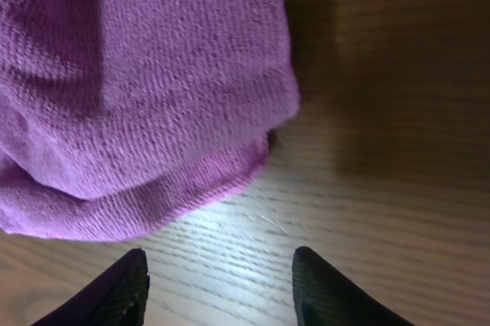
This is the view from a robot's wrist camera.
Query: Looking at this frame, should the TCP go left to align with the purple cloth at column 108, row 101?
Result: yes
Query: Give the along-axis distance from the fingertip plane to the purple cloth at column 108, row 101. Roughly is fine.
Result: 1 in
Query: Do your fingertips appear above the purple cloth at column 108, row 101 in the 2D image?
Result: no
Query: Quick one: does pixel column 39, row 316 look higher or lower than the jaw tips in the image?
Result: lower
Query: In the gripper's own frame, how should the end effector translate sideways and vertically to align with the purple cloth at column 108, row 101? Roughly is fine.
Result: left 1 in, then up 2 in
